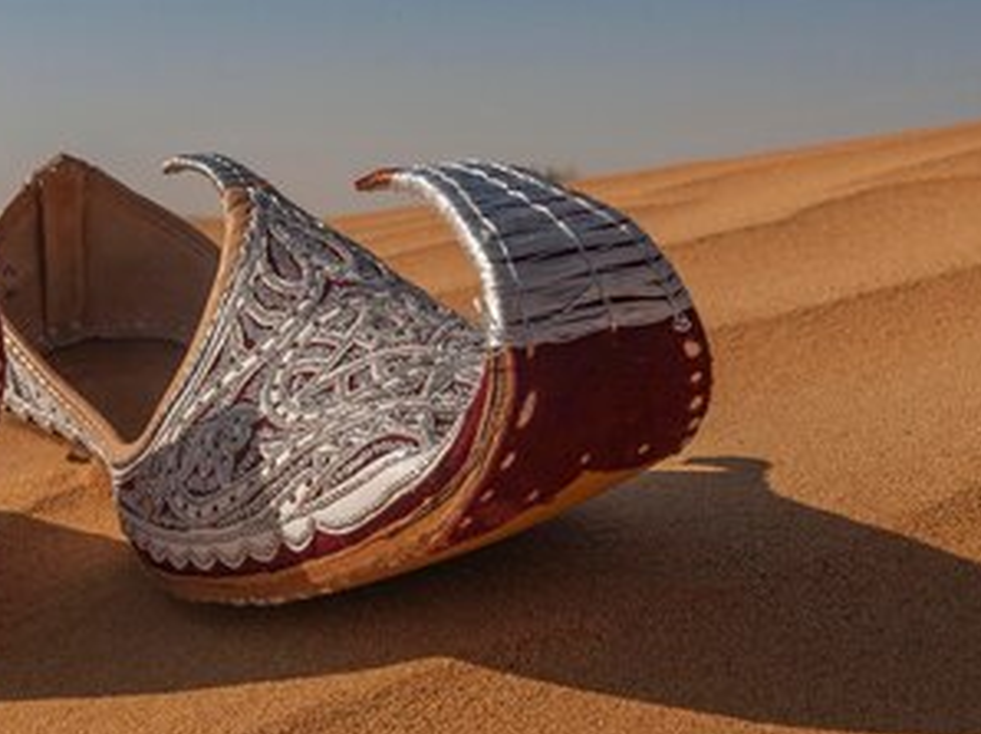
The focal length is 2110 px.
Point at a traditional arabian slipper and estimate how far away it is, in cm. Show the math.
Position in the image: (340, 373)
Opposite edges: (11, 353), (709, 386)
Apparent size = √((709 − 11)² + (386 − 353)²) = 699 px
True size ≈ 22.0 cm
Depth = focal length × true size / apparent size = 2110 × 22.0 / 699 = 66.4 cm
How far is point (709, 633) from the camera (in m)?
0.610
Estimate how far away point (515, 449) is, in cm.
57.9
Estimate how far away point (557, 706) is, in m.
0.580
